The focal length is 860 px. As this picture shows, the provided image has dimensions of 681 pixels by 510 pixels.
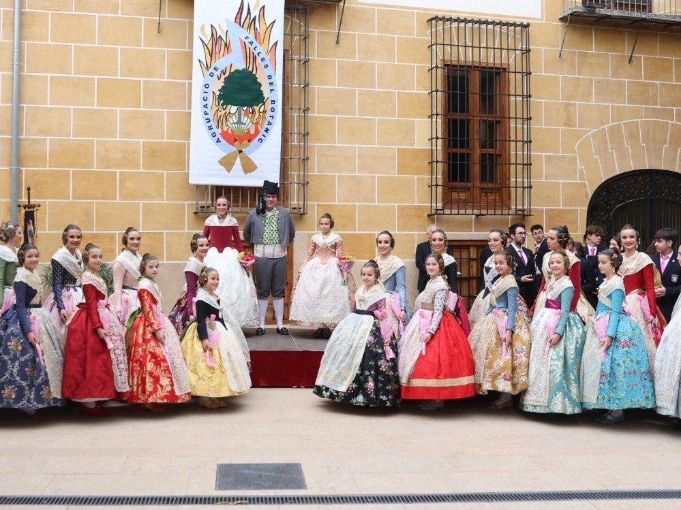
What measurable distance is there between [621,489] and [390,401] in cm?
228

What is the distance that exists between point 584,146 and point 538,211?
3.95 ft

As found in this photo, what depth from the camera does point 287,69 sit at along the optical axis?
36.5 feet

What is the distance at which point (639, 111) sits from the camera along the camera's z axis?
12746 millimetres

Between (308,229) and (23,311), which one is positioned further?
(308,229)

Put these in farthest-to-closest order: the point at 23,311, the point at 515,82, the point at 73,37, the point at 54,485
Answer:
the point at 515,82
the point at 73,37
the point at 23,311
the point at 54,485

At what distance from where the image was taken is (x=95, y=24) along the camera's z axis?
1026 centimetres

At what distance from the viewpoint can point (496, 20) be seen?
12.1m

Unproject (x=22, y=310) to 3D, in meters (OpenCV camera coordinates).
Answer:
(-2.48, 0.43, 6.55)

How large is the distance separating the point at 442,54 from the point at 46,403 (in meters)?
7.49

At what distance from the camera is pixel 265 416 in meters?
7.07

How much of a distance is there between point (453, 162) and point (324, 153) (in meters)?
1.91

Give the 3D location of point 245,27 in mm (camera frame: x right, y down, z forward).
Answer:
(-1194, -2874, 10647)

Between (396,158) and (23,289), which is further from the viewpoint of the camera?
(396,158)

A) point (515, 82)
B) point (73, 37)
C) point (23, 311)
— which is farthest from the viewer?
point (515, 82)

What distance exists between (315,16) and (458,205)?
3.21 metres

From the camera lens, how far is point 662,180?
12.9 metres

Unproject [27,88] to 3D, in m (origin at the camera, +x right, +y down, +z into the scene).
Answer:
(-3.77, -2.00, 10.01)

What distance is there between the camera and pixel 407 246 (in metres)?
11.6

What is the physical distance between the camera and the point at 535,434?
672 centimetres

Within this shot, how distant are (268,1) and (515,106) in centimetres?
381

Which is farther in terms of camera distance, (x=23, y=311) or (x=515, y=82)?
(x=515, y=82)

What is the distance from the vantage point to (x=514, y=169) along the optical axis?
12159 mm
